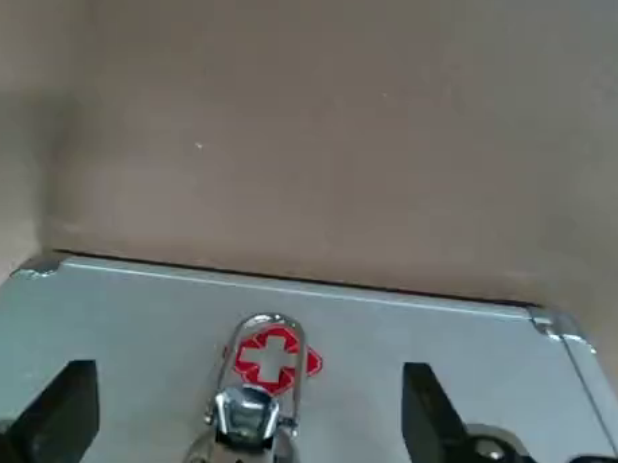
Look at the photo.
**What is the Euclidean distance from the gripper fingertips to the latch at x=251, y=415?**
around 1.3 cm

